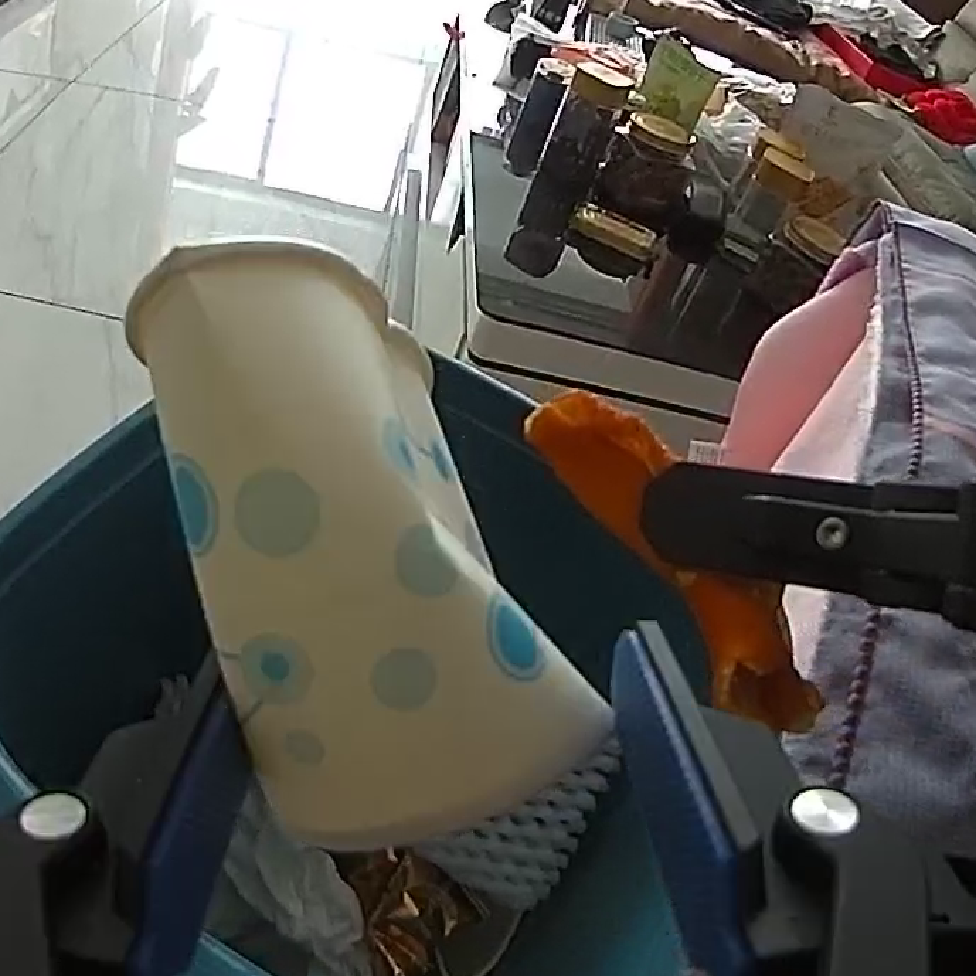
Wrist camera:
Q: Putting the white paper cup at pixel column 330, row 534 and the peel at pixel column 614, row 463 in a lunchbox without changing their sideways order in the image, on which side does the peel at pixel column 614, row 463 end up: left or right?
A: Right
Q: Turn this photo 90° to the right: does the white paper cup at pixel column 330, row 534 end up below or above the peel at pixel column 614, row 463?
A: Above
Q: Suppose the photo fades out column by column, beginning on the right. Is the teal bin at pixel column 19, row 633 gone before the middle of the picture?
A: No
